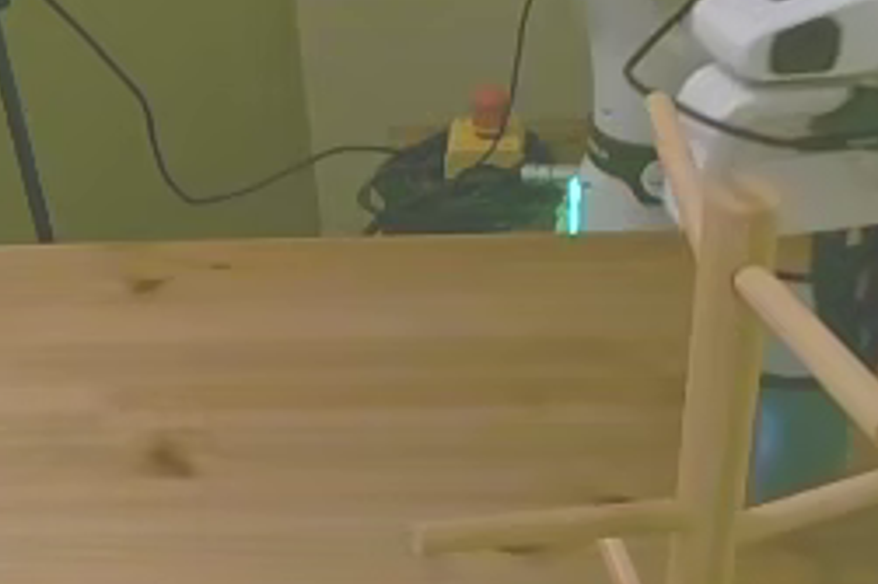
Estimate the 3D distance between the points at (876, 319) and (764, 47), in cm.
16.9
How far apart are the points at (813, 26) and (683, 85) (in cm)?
6.7
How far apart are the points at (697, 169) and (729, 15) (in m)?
0.067
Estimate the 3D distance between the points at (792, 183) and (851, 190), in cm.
3.0
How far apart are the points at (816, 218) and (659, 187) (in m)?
0.073
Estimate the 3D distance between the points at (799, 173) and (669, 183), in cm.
5.7
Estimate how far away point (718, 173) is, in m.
0.612
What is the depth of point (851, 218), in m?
0.639
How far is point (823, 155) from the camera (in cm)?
62.0
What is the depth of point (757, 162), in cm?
61.4
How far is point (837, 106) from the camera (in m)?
0.609
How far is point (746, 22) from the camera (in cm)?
58.5
